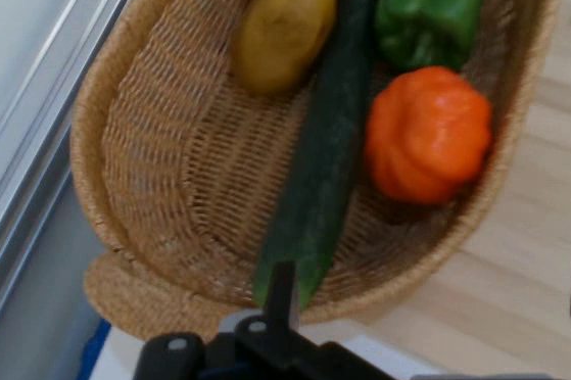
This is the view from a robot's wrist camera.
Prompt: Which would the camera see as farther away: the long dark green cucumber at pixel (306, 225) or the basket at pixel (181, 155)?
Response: The basket.

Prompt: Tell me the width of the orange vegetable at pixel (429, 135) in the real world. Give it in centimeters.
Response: 7.4 centimeters.

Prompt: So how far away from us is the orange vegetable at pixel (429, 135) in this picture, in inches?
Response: 13.6 inches.

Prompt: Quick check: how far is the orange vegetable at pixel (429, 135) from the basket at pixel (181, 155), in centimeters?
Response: 18.4 centimeters.

